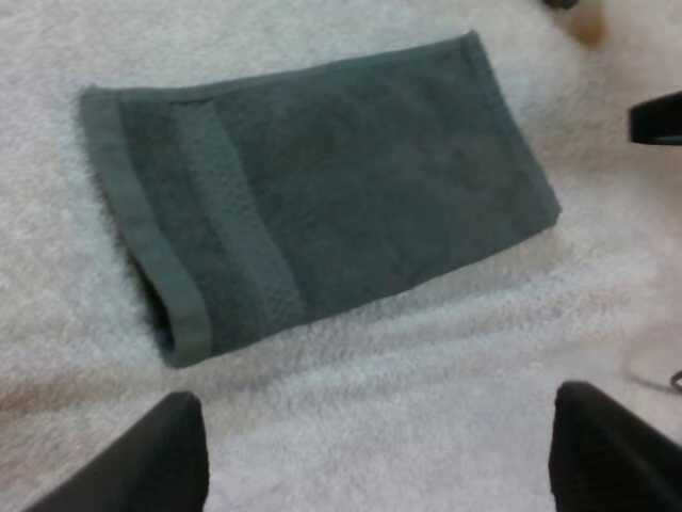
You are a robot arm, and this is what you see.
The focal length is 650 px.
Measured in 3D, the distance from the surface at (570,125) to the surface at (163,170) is 32.3 cm.
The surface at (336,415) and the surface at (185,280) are 11.1 cm apart.
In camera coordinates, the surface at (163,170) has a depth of 34.4 cm.
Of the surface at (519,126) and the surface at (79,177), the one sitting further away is the surface at (519,126).
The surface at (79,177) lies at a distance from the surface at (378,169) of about 17.7 cm.
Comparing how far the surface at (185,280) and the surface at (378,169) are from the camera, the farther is the surface at (378,169).
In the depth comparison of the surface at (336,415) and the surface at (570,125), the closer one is the surface at (336,415).
